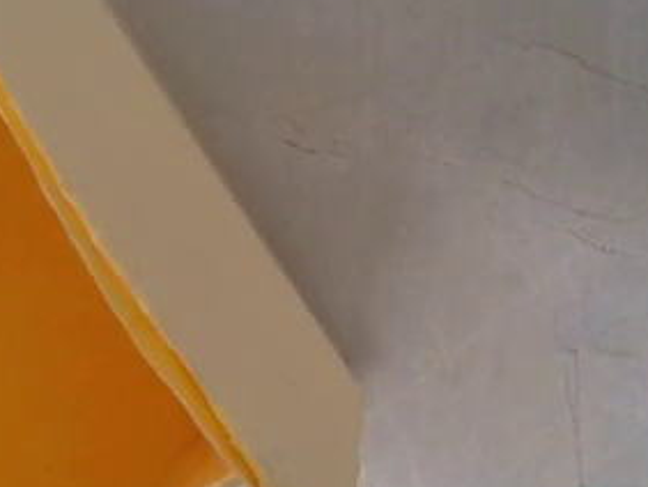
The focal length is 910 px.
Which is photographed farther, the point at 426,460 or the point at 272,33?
the point at 272,33

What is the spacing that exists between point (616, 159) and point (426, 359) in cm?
6.2

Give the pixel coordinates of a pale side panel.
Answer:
(155, 207)

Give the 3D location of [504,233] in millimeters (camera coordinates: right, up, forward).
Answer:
(41, 2, 208)

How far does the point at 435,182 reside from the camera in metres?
0.214

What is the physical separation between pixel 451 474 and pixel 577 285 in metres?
0.052

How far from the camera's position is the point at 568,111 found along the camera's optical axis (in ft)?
0.680

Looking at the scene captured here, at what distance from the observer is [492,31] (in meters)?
0.214

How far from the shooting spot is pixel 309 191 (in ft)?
0.727

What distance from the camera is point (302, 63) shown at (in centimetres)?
22.5

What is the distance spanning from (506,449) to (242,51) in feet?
0.381

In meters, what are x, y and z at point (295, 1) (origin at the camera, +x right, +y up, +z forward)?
(-0.007, 0.060, 0.227)

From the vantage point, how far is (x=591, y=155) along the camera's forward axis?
205mm

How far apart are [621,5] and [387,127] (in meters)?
0.059

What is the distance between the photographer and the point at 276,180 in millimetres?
224

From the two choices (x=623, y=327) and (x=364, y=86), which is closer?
(x=623, y=327)

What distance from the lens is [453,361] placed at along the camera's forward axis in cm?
20.8
